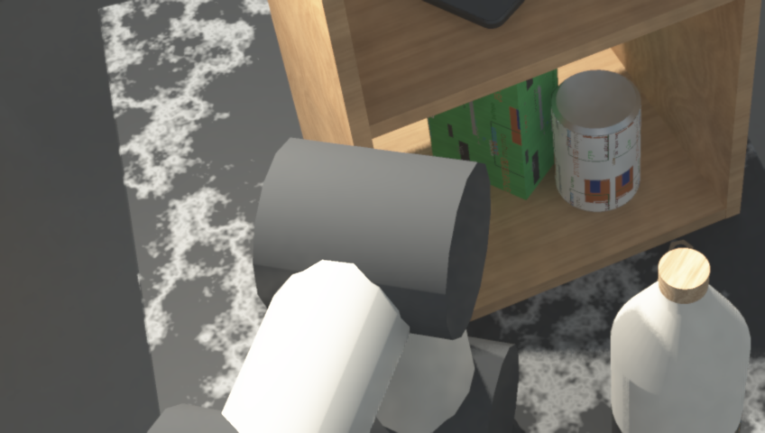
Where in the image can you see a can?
(596, 140)

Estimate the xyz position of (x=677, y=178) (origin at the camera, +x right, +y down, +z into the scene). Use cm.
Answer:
(26.0, -3.4, 129.3)

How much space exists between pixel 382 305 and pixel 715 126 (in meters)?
0.497

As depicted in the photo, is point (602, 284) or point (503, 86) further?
point (602, 284)

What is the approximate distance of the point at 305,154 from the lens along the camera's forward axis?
853mm

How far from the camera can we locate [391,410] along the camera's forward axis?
0.989m

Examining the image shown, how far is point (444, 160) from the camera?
847mm

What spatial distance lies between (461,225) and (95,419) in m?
1.578

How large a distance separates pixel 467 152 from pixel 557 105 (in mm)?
112

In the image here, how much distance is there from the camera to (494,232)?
1.282 meters

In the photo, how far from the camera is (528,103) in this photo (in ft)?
3.986

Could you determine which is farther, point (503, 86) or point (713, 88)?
point (713, 88)

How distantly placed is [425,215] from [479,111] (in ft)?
1.436

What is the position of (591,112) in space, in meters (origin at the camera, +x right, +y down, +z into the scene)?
(0.172, -0.086, 1.207)

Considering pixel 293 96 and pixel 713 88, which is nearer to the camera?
pixel 713 88

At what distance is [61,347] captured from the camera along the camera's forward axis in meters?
2.386

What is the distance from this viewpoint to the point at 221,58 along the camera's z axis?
147.9 cm

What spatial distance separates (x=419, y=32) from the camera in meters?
1.069
